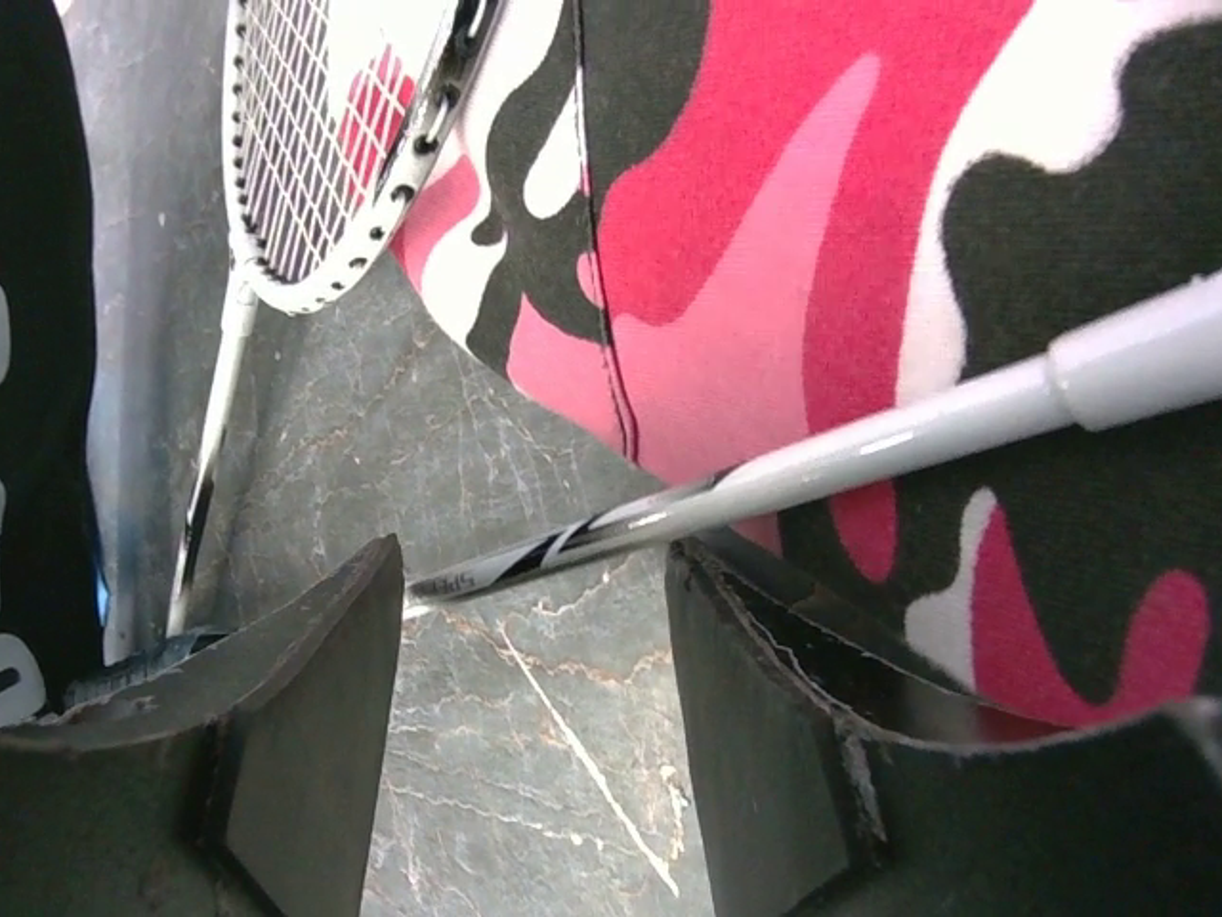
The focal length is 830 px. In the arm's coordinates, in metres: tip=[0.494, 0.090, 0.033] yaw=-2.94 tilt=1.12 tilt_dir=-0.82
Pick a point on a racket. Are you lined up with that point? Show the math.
Racket: at (348, 71)
Where the gripper would land if it went straight down: (625, 543)
Error right in the image ≈ -0.053 m
Error up in the image ≈ 0.102 m
Image right, in the arm's axes = (cos(yaw), sin(yaw)) = (cos(-2.94), sin(-2.94)) = (-0.980, -0.200)
Image up, in the arm's axes = (-sin(yaw), cos(yaw)) = (0.200, -0.980)
Move = error right * image right + error up * image up = -0.053 * (-0.980, -0.200) + 0.102 * (0.200, -0.980) = (0.072, -0.089) m
New position = tip + move = (0.494, 0.090) + (0.072, -0.089) = (0.566, 0.001) m
Length of the move = sqrt(0.072^2 + (-0.089)^2) = 0.114 m
Lined up (within 0.02 m)? 0.114 >= 0.02, so no
